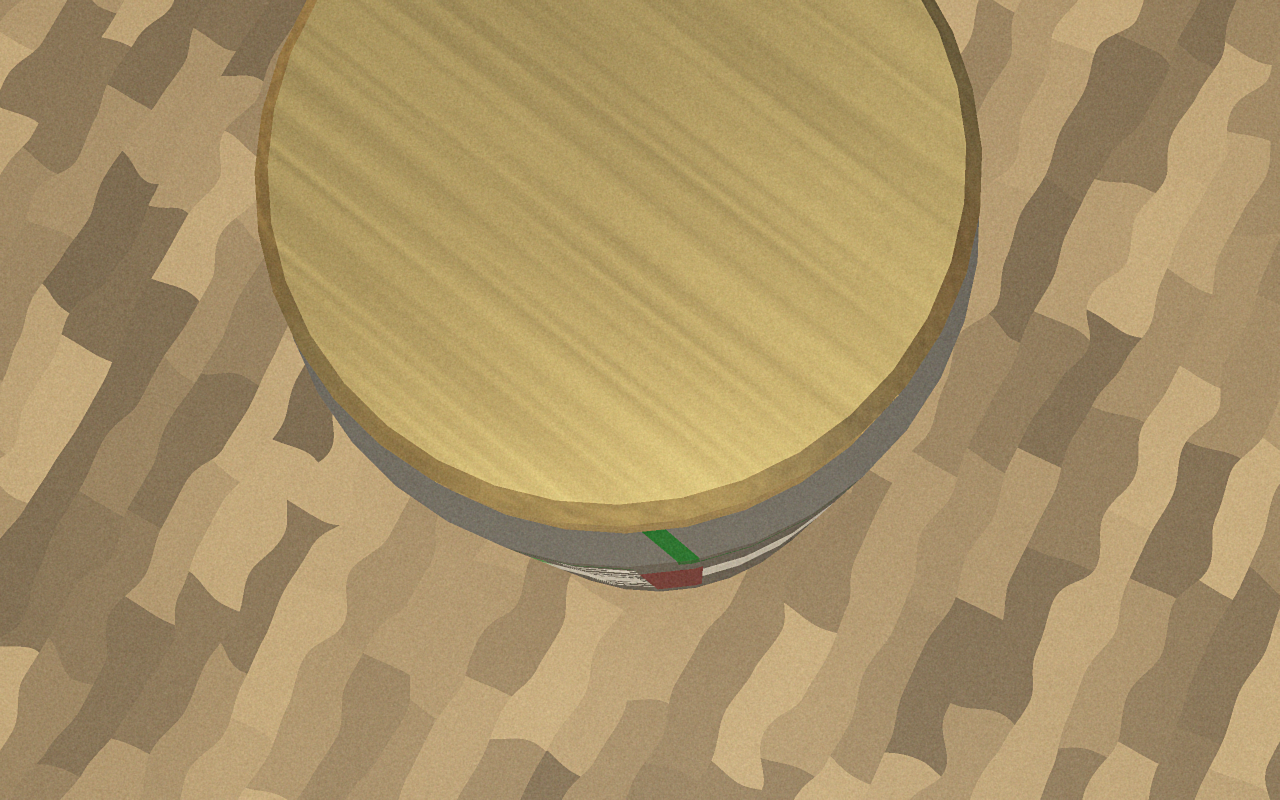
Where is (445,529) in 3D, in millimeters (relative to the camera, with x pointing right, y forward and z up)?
(-40, 288, -27)

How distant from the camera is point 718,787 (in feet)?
0.910

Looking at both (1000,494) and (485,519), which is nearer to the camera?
(485,519)

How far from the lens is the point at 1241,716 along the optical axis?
0.275 meters

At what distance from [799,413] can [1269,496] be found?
184 millimetres

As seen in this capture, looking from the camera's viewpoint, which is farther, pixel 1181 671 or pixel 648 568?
pixel 1181 671

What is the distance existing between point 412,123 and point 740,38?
0.115ft

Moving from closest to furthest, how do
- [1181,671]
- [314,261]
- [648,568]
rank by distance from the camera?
[314,261]
[648,568]
[1181,671]

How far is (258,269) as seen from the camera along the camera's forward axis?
29.9 cm

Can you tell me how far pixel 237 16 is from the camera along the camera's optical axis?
1.011ft

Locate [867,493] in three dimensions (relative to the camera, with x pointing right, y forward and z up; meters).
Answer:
(0.047, 0.286, -0.019)

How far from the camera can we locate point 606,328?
140 millimetres

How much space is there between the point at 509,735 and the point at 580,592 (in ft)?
0.105

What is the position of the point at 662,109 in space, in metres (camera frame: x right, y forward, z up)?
(0.002, 0.143, 0.030)

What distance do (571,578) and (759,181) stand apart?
158mm

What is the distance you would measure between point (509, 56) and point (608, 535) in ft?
0.172

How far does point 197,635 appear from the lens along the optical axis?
287mm

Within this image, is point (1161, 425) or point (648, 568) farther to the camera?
point (1161, 425)

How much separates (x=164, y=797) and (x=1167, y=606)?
20.6cm

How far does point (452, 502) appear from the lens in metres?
0.155

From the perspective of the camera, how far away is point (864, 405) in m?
0.138

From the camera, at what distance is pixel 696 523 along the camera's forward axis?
14.8 cm

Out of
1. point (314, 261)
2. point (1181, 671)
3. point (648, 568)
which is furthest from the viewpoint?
point (1181, 671)
